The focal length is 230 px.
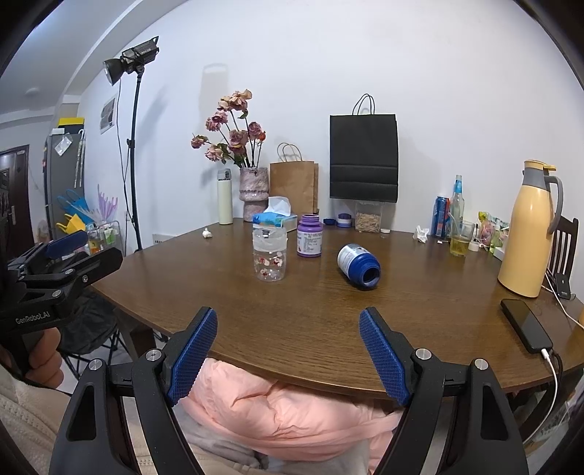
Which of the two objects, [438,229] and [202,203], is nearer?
[438,229]

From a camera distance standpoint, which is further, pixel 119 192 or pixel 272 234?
pixel 119 192

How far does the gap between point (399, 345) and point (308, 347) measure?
191 mm

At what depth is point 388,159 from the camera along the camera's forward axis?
26.32 inches

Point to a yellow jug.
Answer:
(529, 228)

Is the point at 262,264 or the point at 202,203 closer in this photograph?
the point at 262,264

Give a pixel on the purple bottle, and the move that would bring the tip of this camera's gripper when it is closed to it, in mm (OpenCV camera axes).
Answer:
[308, 240], offset (46, -54, 400)

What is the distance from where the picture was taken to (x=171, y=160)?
3.772 feet

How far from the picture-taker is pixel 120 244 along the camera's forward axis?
153.8 cm

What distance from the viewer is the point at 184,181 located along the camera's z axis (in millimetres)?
1157

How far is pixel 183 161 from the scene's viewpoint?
3.679 ft

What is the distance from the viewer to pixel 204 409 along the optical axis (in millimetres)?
216

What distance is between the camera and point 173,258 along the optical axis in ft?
1.73

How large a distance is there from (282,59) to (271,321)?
3.578 feet

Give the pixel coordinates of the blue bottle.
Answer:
(360,267)

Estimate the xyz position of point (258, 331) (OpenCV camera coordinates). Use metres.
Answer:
(-0.039, 0.110, 0.279)

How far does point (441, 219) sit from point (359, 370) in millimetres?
772

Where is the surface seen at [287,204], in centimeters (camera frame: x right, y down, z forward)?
(-0.5, -15.1, 77.7)

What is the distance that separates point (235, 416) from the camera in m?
0.18

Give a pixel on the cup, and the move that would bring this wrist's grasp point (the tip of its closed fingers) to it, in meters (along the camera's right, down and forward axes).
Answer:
(269,254), offset (-0.035, -0.024, 0.269)

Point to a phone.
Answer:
[526,326]

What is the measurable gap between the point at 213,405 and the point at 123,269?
43.0 cm
